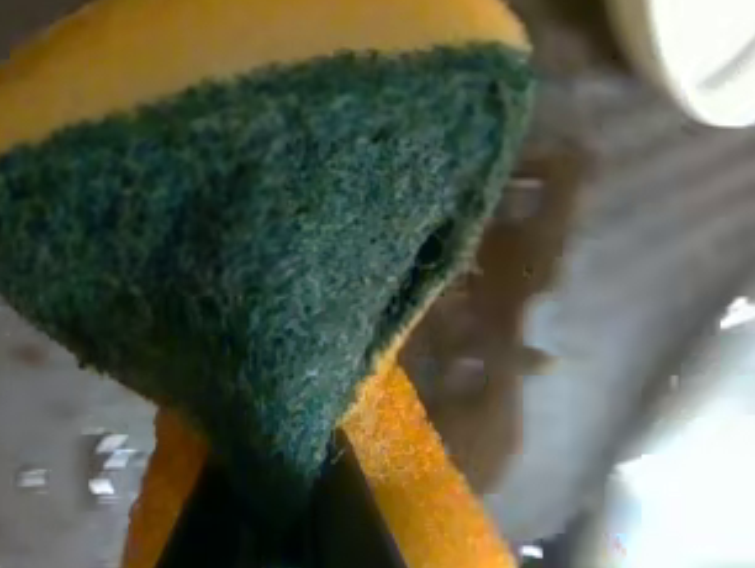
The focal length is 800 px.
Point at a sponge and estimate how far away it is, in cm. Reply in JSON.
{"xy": [218, 166], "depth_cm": 6.9}
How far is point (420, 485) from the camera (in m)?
0.100
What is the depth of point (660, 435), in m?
0.319
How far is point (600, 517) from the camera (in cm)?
30.1
